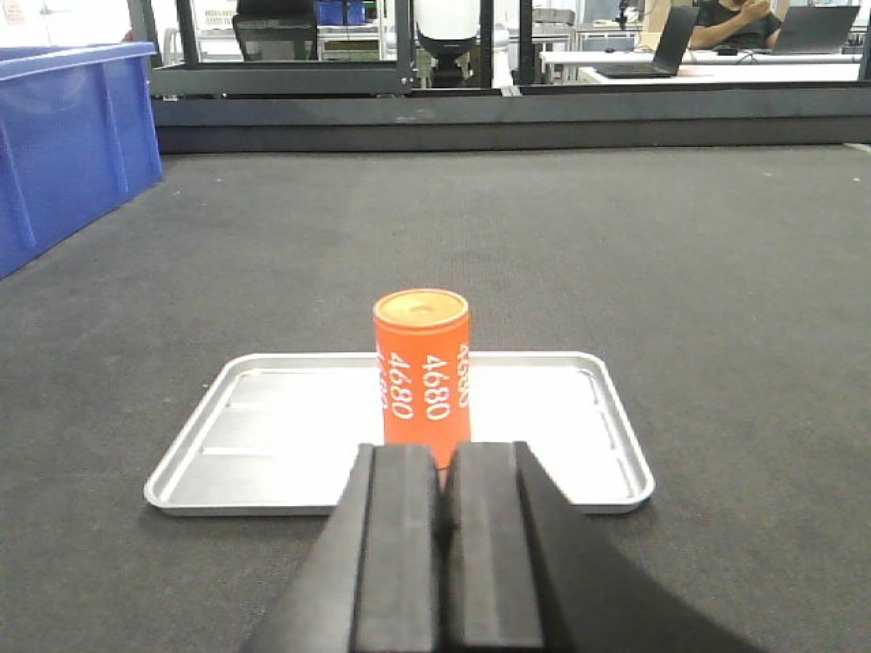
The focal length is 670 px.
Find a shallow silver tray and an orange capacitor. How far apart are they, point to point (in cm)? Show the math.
Shallow silver tray: pixel (272, 450), depth ≈ 35.5 cm
Orange capacitor: pixel (419, 366), depth ≈ 30.5 cm
Offset across the image ≈ 9.3 cm
Depth offset = 35.5 - 30.5 = 5.0 cm
Straight-line distance = √(offset across the image² + depth offset²) = √(9.3² + 5.0²) = 10.6 cm
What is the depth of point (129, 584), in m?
0.278
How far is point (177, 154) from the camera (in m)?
1.040
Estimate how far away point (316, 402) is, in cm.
39.6
